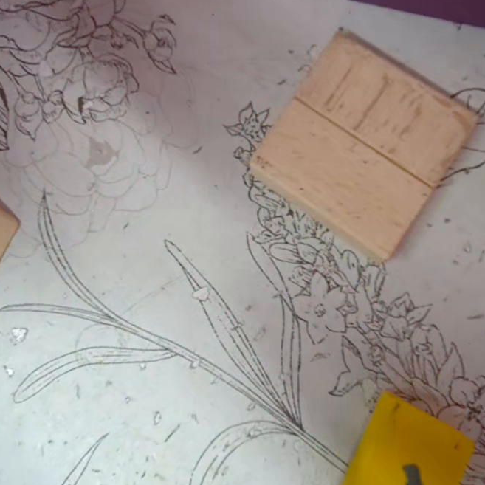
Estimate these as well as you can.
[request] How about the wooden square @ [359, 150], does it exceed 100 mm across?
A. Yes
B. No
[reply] B.
